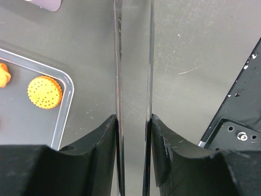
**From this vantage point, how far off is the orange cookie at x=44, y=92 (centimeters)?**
23 cm.

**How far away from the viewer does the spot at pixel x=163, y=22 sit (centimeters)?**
21 cm.

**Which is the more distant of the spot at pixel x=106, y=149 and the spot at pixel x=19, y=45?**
The spot at pixel x=19, y=45.

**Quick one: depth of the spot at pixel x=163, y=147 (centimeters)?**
8 cm.

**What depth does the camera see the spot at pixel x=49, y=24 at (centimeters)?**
21 cm.

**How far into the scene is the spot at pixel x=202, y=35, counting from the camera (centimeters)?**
21 cm.

